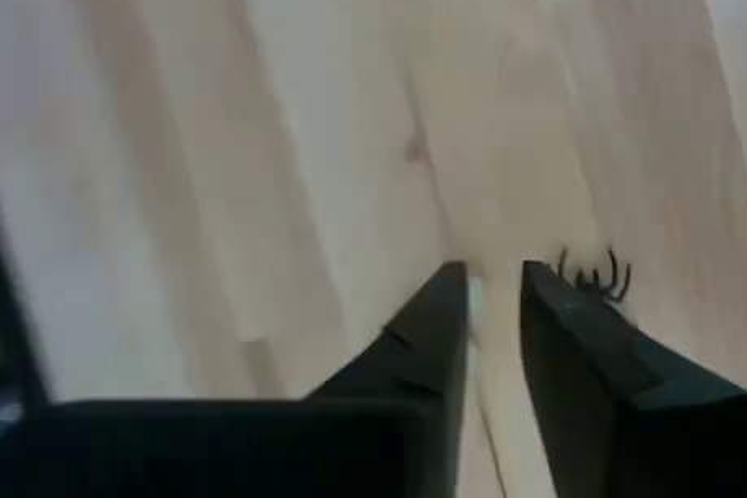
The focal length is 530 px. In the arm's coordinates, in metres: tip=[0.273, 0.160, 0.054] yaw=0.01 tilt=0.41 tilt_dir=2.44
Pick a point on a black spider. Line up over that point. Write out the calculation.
Black spider: pixel (606, 288)
Where the gripper would land: (544, 245)
Error right in the image ≈ 0.019 m
Error up in the image ≈ -0.012 m
Image right, in the arm's axes = (cos(yaw), sin(yaw)) = (cos(0.01), sin(0.01)) = (1.000, 0.010)
Image up, in the arm's axes = (-sin(yaw), cos(yaw)) = (-0.010, 1.000)
Move = error right × image right + error up × image up = 0.019 × (1.000, 0.010) + (-0.012) × (-0.010, 1.000) = (0.019, -0.012) m
Goal = tip + move = (0.273, 0.160) + (0.019, -0.012) = (0.292, 0.148) m
Distance to move = √(0.019² + (-0.012)²) = 0.022 m
Lined up before the move (within 0.02 m)? 0.022 ≥ 0.02, so no
